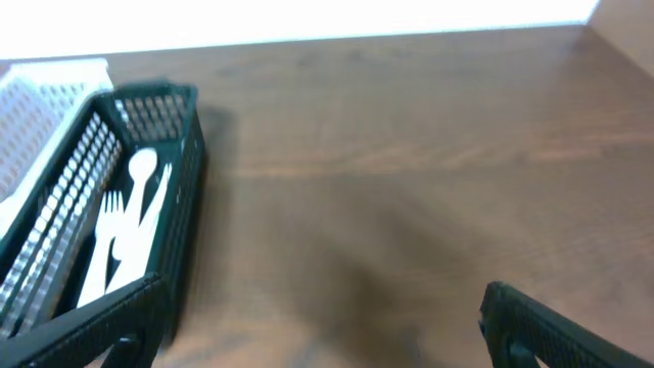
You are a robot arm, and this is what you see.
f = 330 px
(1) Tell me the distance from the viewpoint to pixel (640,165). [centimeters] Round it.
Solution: 40 centimeters or so.
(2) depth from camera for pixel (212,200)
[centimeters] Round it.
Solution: Depth: 39 centimeters.
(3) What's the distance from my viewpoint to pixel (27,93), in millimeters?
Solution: Its depth is about 422 millimeters.
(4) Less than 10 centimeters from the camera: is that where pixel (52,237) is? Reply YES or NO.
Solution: NO
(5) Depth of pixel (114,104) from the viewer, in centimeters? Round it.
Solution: I'd estimate 39 centimeters.
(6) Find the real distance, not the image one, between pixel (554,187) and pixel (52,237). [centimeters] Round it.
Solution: Just about 53 centimeters.
